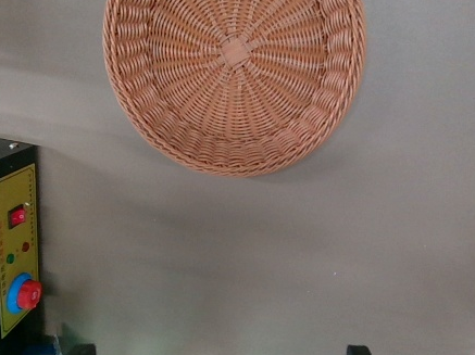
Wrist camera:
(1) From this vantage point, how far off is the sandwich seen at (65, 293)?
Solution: This photo doesn't show any sandwich.
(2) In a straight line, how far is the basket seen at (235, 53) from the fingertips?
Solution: 430 mm
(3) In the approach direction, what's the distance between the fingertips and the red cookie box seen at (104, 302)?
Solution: I can't find the red cookie box in this picture.
